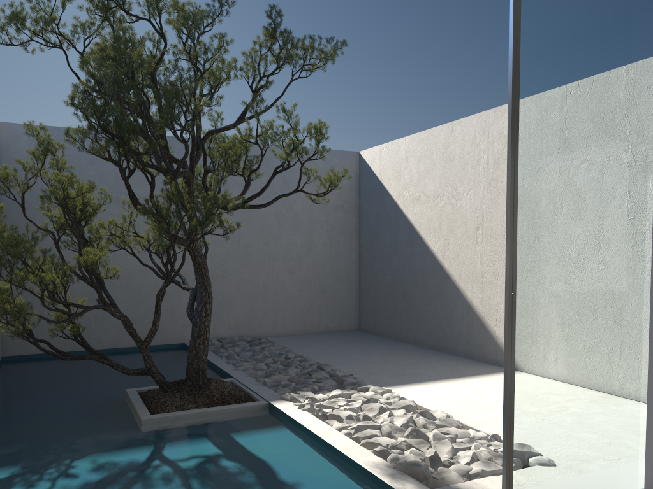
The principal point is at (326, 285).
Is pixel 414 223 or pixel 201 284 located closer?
pixel 201 284

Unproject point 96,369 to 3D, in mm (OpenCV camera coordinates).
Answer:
(-2513, 923, 6167)

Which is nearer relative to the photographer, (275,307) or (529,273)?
(529,273)

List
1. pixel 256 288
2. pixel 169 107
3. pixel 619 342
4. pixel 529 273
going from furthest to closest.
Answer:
pixel 256 288, pixel 169 107, pixel 619 342, pixel 529 273

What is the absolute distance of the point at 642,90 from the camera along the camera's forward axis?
2.65m

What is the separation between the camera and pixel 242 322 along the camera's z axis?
7964 mm

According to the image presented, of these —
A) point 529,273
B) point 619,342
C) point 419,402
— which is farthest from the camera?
point 419,402

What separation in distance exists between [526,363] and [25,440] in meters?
3.33

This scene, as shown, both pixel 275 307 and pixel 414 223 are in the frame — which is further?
pixel 275 307

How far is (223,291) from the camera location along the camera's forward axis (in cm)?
782

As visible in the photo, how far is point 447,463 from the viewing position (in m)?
3.27

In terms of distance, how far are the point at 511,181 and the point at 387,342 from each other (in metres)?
5.41

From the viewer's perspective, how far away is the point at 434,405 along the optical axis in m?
4.50

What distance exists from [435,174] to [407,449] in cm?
428

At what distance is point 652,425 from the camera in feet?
8.98

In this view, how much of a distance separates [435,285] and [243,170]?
3648 mm

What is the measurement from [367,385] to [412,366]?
112 centimetres

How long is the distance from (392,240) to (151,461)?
5.13 m

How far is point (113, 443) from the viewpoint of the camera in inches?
149

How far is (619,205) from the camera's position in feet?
8.60

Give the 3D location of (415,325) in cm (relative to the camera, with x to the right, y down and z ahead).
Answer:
(117, 52, 743)

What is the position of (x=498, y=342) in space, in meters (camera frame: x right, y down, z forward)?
(1.84, 0.62, 6.05)

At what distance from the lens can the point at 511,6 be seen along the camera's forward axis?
228cm
